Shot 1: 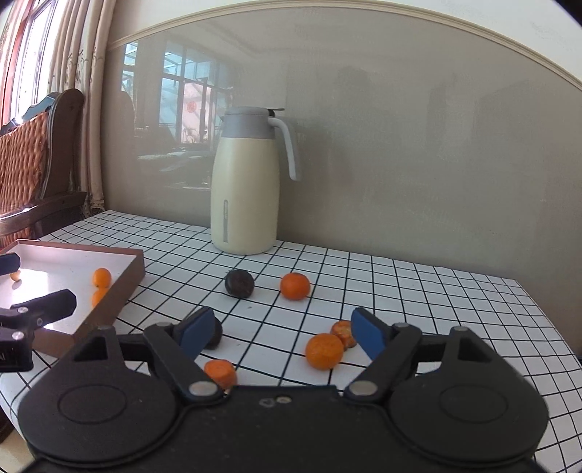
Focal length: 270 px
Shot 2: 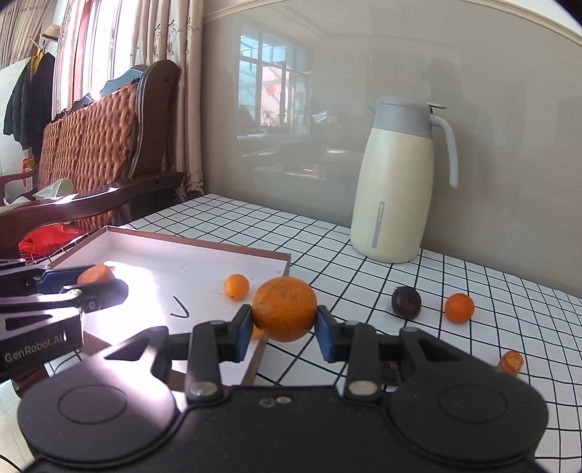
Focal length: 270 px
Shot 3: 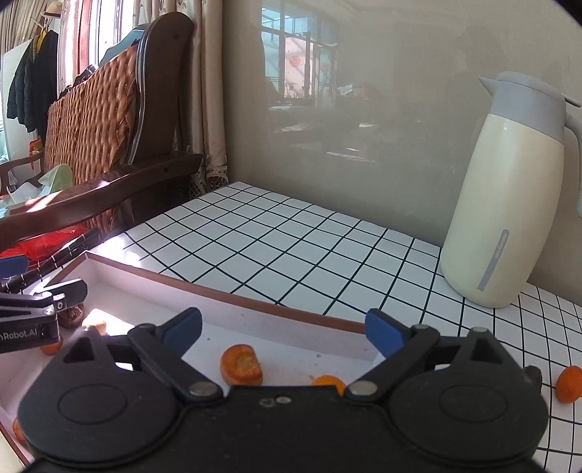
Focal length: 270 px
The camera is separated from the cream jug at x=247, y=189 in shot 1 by 460 millimetres.
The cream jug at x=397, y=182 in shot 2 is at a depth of 379 millimetres.
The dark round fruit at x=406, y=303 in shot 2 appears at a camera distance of 304 millimetres.
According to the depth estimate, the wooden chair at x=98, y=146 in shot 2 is 688 millimetres from the camera.
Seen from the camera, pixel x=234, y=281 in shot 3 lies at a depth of 302 millimetres.
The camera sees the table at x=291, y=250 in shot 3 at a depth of 355 millimetres.
